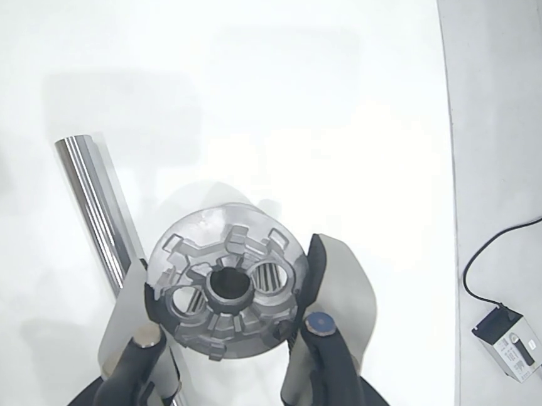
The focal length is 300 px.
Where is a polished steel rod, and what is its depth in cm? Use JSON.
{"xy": [96, 197], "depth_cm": 14.0}
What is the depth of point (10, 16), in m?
0.121
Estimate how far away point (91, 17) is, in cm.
12.5
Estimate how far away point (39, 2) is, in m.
0.121
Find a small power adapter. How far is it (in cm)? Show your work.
Pixel: (509, 346)
Opposite edges: (493, 357), (530, 327)
Apparent size = sqrt((530 - 493)^2 + (357 - 327)^2) = 48 px
Actual size ≈ 13.5 cm
Distance from the camera = focal length * actual size / apparent size = 300 * 13.5 / 48 = 84.4 cm
